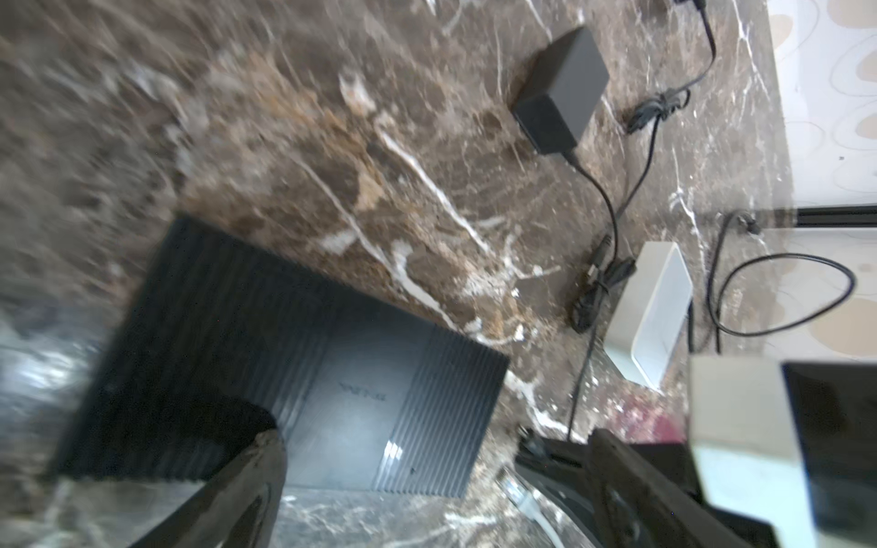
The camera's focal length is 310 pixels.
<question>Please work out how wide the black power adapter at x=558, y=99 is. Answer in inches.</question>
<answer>about 1.6 inches</answer>
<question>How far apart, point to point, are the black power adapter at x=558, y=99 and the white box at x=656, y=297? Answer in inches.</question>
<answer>about 7.1 inches</answer>
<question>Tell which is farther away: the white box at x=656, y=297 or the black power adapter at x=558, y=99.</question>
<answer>the white box</answer>
